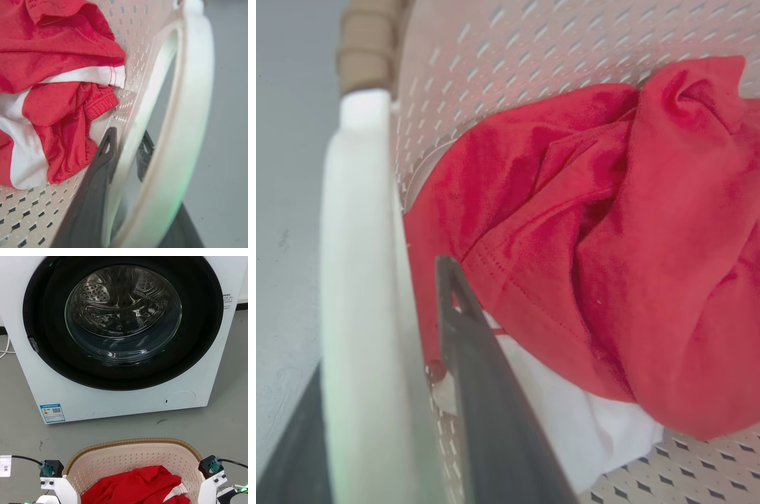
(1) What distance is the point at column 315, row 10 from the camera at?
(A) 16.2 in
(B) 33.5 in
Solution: (A)
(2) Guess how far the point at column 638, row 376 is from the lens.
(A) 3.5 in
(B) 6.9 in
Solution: (B)
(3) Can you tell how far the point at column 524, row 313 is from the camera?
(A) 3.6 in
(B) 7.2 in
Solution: (B)
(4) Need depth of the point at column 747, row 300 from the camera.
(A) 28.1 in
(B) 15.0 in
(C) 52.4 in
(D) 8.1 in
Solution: (D)
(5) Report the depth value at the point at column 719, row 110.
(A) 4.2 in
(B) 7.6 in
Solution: (B)
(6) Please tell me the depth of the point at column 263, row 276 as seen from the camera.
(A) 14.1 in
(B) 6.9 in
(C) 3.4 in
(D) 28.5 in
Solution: (A)
